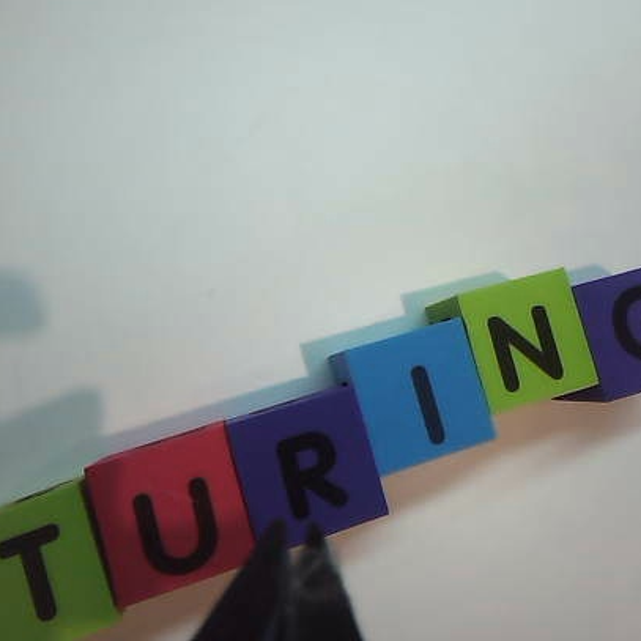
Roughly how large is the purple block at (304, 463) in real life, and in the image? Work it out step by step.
Actual span ≈ 5.0 cm
Opposite edges: (287, 402), (324, 532)
Span in pixels = √((324 − 287)² + (532 − 402)²) = 135 px
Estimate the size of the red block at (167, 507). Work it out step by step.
Actual span ≈ 5.0 cm
Opposite edges: (148, 444), (190, 581)
Span in pixels = √((190 − 148)² + (581 − 444)²) = 143 px
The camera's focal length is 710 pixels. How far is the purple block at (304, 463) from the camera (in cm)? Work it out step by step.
Depth = focal length × actual span ÷ span in pixels = 710 × 5.0 ÷ 135 = 26.3 cm
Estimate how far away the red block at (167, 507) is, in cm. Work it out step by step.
Depth = focal length × actual span ÷ span in pixels = 710 × 5.0 ÷ 143 = 24.8 cm
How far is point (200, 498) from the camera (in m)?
0.261
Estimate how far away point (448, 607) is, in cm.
31.8
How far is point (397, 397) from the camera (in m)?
0.280
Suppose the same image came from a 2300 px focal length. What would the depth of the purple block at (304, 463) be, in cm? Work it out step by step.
Depth = focal length × actual span ÷ span in pixels = 2300 × 5.0 ÷ 135 = 85.2 cm
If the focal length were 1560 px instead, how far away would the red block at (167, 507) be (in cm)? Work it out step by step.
Depth = focal length × actual span ÷ span in pixels = 1560 × 5.0 ÷ 143 = 54.5 cm
